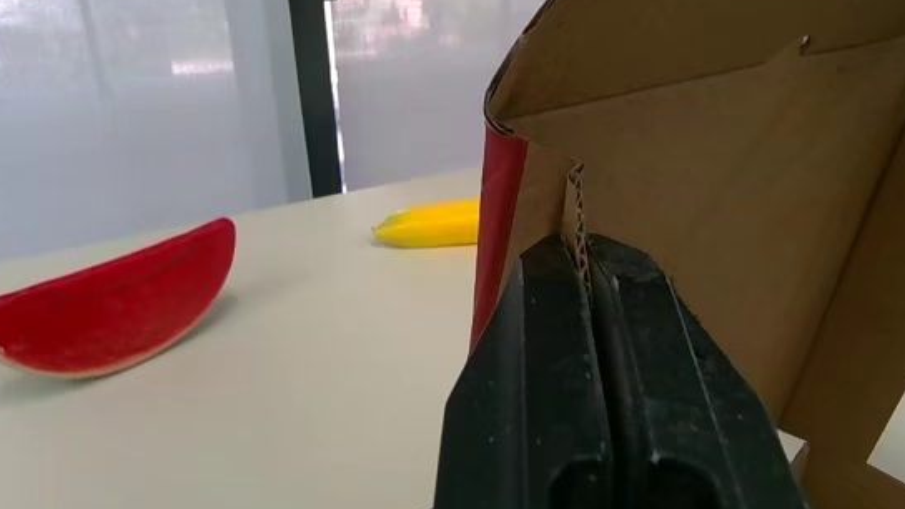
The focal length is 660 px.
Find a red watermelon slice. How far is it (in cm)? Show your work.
Pixel: (110, 303)
Opposite edges: (101, 264), (136, 363)
Size in the image = √((136 − 101)² + (363 − 264)²) = 105 px
Real size ≈ 6.3 cm
Distance from the camera = focal length × real size / size in the image = 660 × 6.3 / 105 = 39.6 cm
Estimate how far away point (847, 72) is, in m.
0.18
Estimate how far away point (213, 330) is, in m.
0.43
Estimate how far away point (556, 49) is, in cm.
8.9
